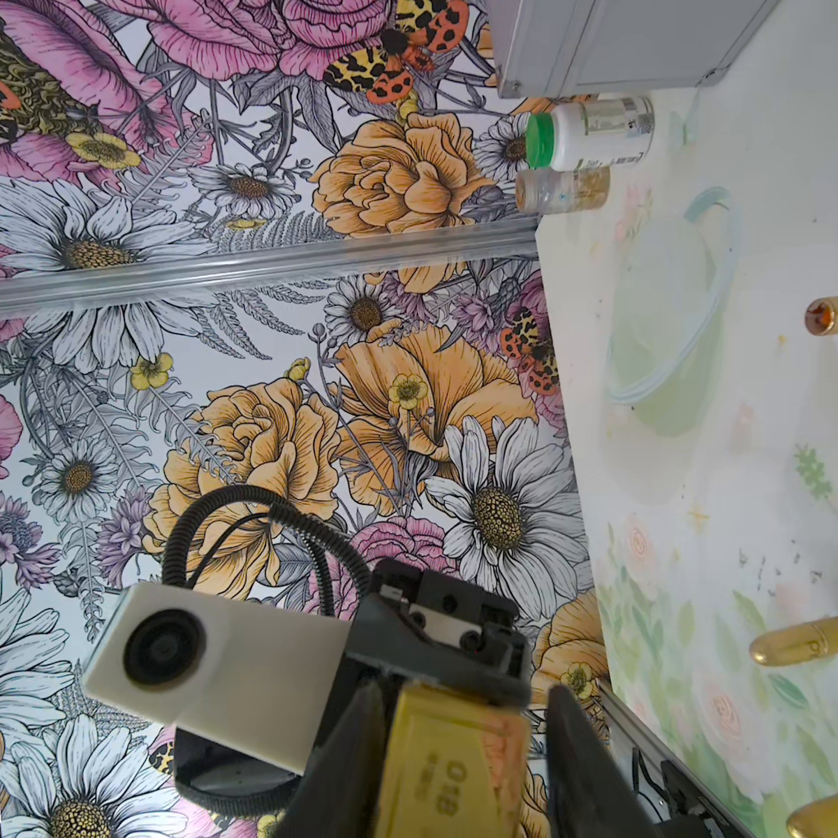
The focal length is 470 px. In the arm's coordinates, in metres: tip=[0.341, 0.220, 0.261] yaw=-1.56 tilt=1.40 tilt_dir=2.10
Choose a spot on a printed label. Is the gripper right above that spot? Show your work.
Printed label: pixel (442, 776)
Where the gripper would land: right of the image
Error right in the image ≈ 0.010 m (as if seen from straight overhead; perspective puts the point's pixel left of the landing spot)
Error up in the image ≈ 0.012 m
Image right, in the arm's axes = (cos(yaw), sin(yaw)) = (cos(-1.56), sin(-1.56)) = (0.011, -1.000)
Image up, in the arm's axes = (-sin(yaw), cos(yaw)) = (1.000, 0.011)
Move = error right × image right + error up × image up = 0.010 × (0.011, -1.000) + 0.012 × (1.000, 0.011) = (0.012, -0.010) m
New position = tip + move = (0.341, 0.220) + (0.012, -0.010) = (0.353, 0.210) m
Distance to move = √(0.012² + (-0.010)²) = 0.016 m
Lined up (within 0.02 m)? 0.016 < 0.02, so yes
